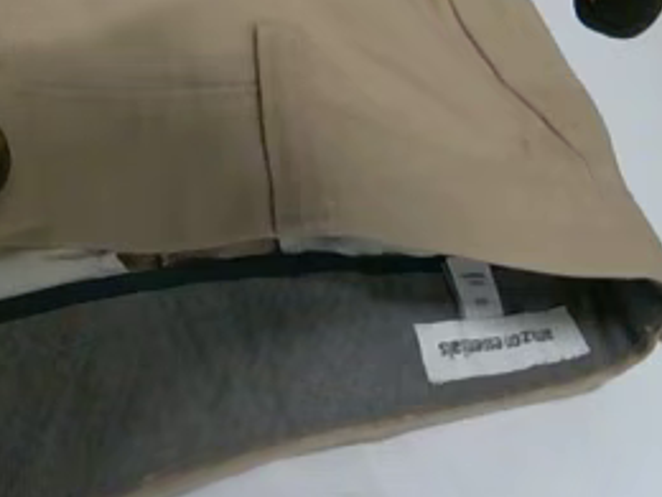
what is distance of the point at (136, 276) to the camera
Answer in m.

0.231 meters

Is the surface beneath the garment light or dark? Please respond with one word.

Light

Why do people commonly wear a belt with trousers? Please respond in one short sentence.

A belt helps to keep trousers from slipping down.

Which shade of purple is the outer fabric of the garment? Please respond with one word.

Tan

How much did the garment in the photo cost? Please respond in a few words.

The photo cannot show that.

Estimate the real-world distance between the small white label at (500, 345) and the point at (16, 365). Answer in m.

0.154 meters

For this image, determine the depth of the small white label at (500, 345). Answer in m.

0.303 meters

